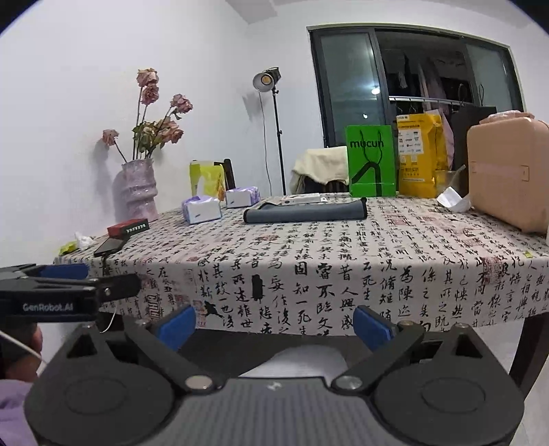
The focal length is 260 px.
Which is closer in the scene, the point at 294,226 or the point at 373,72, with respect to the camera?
the point at 294,226

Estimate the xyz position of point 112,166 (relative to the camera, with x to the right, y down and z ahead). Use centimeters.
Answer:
(-62.3, -30.2, 79.0)

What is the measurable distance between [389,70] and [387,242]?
3.57 meters

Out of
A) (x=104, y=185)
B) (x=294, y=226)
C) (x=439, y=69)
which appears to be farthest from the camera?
(x=439, y=69)

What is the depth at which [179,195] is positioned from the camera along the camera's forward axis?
3.989 ft

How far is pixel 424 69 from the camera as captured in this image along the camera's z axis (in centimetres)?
242.1

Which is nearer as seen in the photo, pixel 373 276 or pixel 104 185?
pixel 373 276

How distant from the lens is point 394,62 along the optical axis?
2.56m

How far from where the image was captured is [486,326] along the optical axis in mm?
281

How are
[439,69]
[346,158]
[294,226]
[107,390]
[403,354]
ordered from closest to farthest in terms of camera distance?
[107,390]
[403,354]
[294,226]
[346,158]
[439,69]

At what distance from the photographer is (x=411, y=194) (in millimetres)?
852

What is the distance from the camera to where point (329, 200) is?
2.894ft

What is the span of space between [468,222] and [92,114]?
1.19 m

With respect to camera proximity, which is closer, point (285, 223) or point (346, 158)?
point (285, 223)

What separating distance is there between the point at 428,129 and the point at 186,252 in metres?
0.85

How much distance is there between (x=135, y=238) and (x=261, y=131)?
1.77 meters

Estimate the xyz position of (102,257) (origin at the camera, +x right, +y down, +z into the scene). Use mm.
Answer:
(-399, 25, 487)

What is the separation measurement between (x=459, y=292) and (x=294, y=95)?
7.549 feet

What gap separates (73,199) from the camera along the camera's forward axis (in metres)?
0.64

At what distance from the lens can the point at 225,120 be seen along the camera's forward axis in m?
1.64

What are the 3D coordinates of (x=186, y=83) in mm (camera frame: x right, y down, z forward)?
(-514, -935, 1180)

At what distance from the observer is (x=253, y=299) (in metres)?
0.38

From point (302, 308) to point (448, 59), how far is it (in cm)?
417.0
